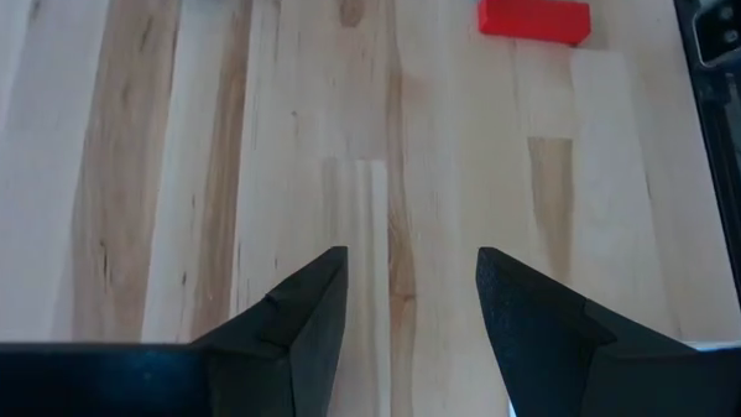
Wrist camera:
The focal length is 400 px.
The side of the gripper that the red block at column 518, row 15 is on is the right.
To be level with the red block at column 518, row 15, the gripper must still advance 8.0 inches.
